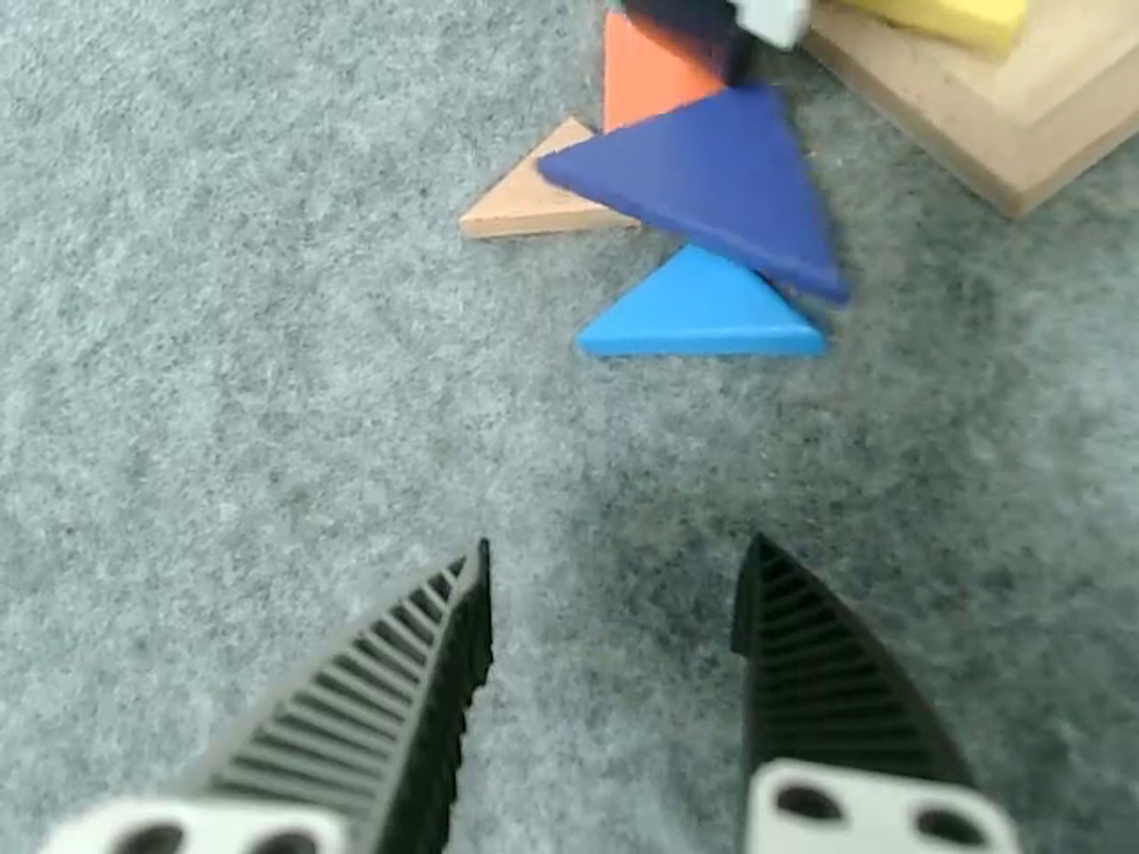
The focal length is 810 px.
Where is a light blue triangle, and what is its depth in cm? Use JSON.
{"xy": [703, 314], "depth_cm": 14.0}
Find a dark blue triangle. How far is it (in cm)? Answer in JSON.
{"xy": [712, 168], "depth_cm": 14.1}
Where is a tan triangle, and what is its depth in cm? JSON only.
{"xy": [525, 203], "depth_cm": 16.2}
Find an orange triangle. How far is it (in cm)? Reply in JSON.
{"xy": [650, 70], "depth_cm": 15.8}
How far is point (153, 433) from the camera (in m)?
0.18
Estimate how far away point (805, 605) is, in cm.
11.0
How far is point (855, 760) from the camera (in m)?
0.09
